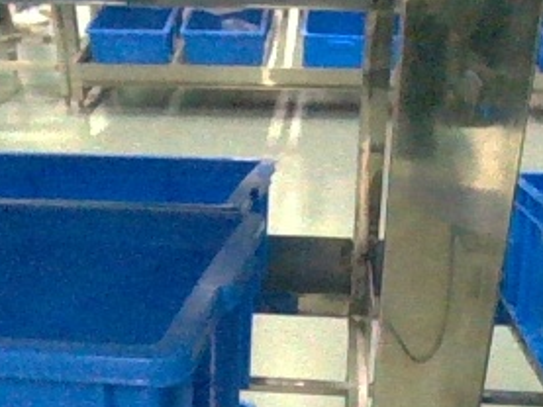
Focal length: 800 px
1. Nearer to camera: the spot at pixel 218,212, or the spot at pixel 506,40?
In the comparison between the spot at pixel 218,212 and the spot at pixel 506,40, the closer to the camera is the spot at pixel 506,40.
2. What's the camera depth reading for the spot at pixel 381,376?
In camera coordinates, the spot at pixel 381,376 has a depth of 26.5 cm.
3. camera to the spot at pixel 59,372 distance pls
In this image, the depth of the spot at pixel 59,372 is roughly 37.4 cm.
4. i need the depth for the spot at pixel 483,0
The picture puts the spot at pixel 483,0 at a depth of 21.8 cm.
